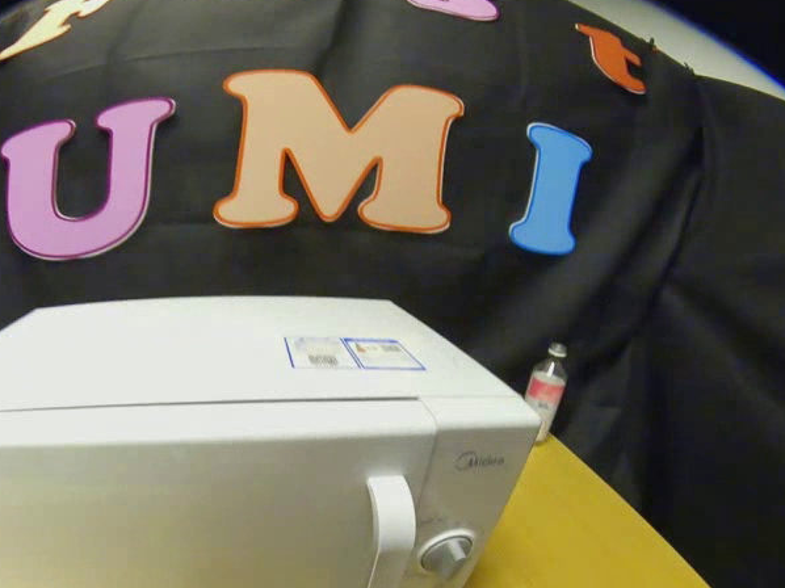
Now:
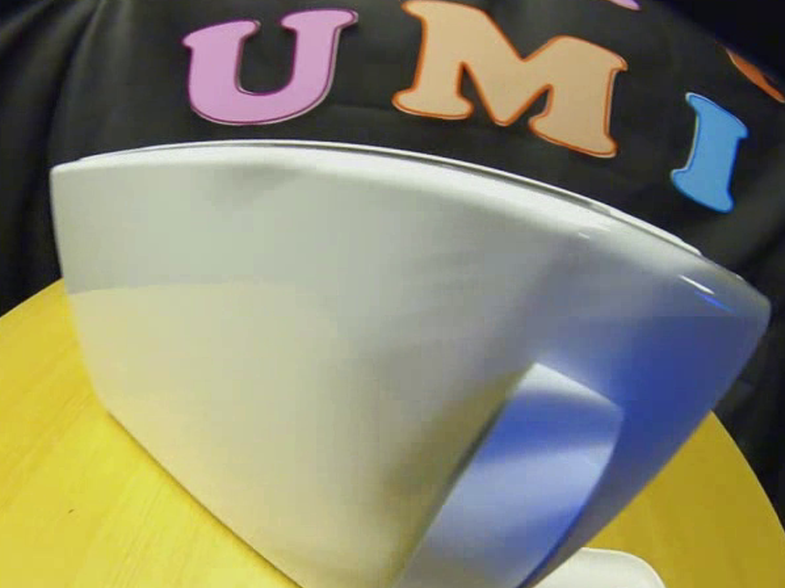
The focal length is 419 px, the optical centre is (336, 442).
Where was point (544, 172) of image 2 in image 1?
[375, 264]
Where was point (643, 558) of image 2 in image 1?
out of view
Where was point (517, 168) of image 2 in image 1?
[350, 266]
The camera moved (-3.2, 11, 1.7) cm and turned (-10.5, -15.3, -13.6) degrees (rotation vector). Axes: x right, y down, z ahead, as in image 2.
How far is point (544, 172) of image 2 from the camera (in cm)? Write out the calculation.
In image 1: (375, 264)
Lens distortion: too large to triangulate
Depth ≈ 46.8 cm
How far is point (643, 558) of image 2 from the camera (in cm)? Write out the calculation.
In image 1: out of view, so can't triangulate
Depth ≈ 25.9 cm
